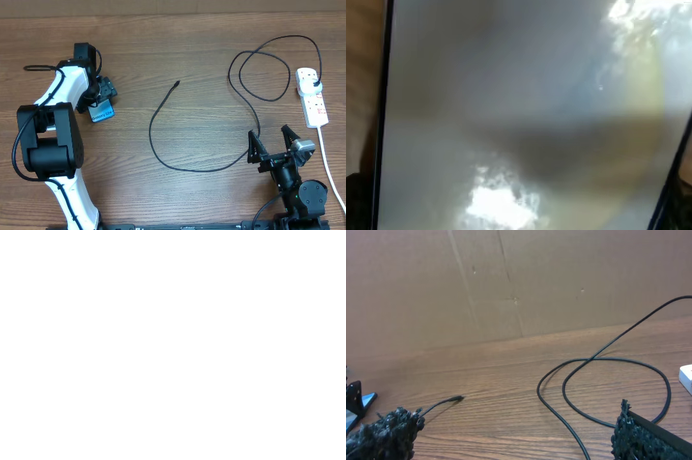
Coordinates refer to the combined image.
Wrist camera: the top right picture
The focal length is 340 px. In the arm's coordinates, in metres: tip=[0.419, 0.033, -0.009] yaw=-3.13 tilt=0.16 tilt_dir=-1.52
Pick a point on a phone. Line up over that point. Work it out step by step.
Phone: at (538, 74)
Going straight down, the gripper lands at: (515, 193)
Offset right in the image ≈ 0.005 m
Offset up in the image ≈ 0.036 m
Image right, in the arm's axes = (cos(yaw), sin(yaw)) = (cos(-3.13), sin(-3.13)) = (-1.000, -0.012)
Image up, in the arm's axes = (-sin(yaw), cos(yaw)) = (0.012, -1.000)
Move = offset right × image right + offset up × image up = 0.005 × (-1.000, -0.012) + 0.036 × (0.012, -1.000) = (-0.005, -0.036) m
Target = tip + move = (0.419, 0.033) + (-0.005, -0.036) = (0.414, -0.003) m
Distance to move = √((-0.005)² + (-0.036)²) = 0.036 m
Already lined up (within 0.02 m)? 0.036 ≥ 0.02, so no
